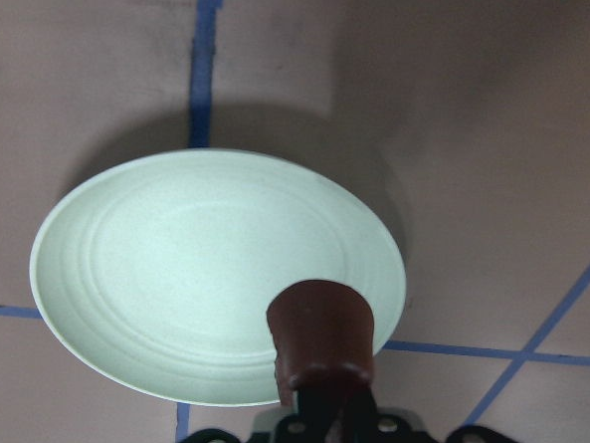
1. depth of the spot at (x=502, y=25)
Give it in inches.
7.5 in
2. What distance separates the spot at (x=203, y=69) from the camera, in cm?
19.8 cm
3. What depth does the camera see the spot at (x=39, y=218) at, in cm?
24.5 cm
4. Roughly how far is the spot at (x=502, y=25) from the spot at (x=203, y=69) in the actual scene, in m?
0.126 m
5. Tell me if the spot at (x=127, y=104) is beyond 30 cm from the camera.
No
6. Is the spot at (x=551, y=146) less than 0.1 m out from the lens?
No
